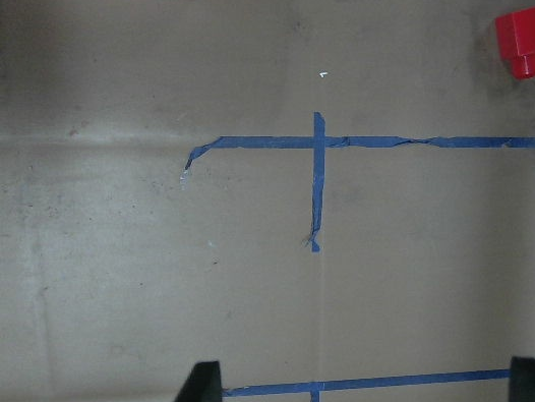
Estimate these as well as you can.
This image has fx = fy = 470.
the red block lateral side	right
the red block depth estimate	395 millimeters
